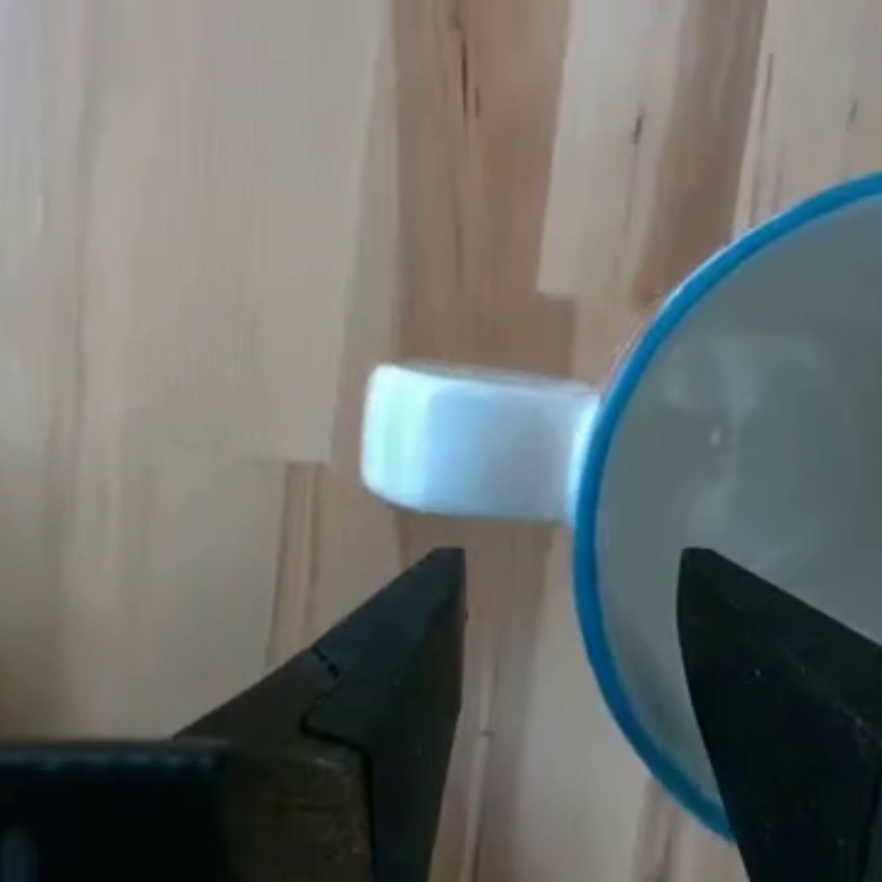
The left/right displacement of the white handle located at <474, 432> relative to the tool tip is 1.4cm to the left.
